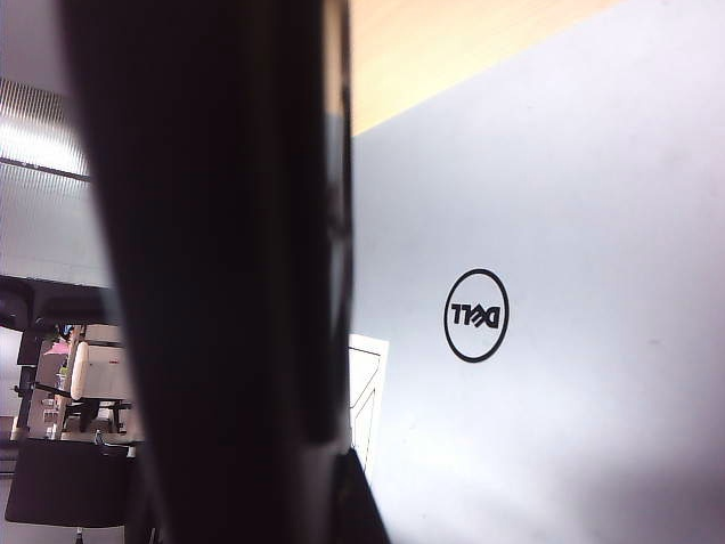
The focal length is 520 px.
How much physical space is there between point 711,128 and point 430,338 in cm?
14.0

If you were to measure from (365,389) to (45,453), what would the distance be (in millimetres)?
3014

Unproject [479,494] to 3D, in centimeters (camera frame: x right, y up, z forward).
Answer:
(4.6, -8.7, 20.3)

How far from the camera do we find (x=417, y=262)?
263 mm

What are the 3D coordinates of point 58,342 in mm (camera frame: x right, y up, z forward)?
(-3282, -764, 5681)

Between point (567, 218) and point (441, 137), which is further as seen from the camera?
point (441, 137)

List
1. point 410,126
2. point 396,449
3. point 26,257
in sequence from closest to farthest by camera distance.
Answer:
point 396,449 < point 410,126 < point 26,257

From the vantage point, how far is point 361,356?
29.8cm

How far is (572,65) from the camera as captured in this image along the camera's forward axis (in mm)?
193

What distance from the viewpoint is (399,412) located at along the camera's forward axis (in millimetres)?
257

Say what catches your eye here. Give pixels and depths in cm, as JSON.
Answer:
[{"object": "laptop lid", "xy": [569, 284], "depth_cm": 18.0}]

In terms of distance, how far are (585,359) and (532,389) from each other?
2.5cm

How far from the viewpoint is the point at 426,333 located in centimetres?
24.7

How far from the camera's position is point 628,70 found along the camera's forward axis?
6.77 inches

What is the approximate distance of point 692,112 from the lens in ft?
0.494

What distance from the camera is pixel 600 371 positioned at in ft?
0.540

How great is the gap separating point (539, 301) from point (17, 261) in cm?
524.5
